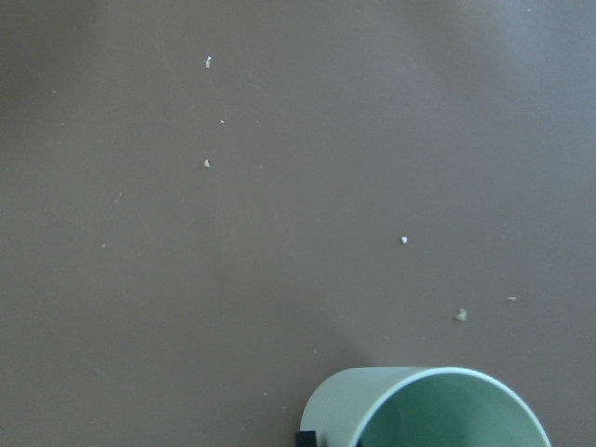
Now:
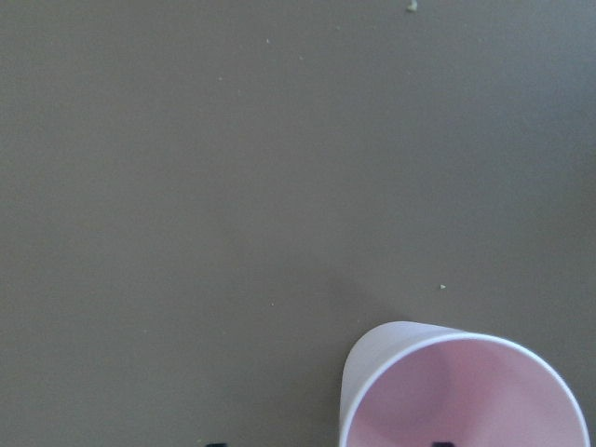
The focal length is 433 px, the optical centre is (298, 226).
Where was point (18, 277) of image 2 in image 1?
out of view
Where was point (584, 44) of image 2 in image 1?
out of view
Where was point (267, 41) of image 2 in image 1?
[317, 353]
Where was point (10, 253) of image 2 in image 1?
out of view
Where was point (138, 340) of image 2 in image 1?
out of view
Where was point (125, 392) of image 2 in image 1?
out of view
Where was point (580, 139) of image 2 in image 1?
out of view
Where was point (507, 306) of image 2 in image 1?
out of view
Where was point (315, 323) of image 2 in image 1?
out of view
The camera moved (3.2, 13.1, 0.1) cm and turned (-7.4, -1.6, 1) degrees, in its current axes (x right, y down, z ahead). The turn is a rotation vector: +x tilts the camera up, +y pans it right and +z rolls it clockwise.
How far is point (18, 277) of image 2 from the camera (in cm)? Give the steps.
Match in image 1: out of view, so can't triangulate
Depth ≈ 21.5 cm
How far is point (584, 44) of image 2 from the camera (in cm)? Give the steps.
Match in image 1: out of view, so can't triangulate
Depth ≈ 22.4 cm
